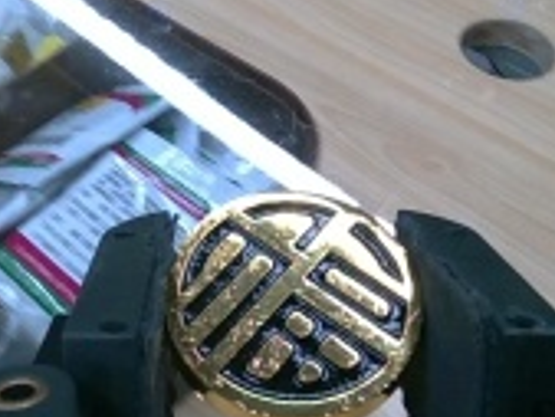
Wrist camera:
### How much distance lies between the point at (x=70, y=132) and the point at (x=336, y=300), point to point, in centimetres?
Somewhere around 19.7 cm.

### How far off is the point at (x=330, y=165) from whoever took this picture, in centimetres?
Somewhere near 32.9 cm.

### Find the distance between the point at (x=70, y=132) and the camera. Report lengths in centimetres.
26.5 cm, roughly.

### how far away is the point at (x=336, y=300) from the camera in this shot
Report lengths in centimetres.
That's 9.2 cm.

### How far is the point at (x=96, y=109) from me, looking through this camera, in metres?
Estimated at 0.276 m.

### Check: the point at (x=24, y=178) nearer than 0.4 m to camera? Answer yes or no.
Yes.

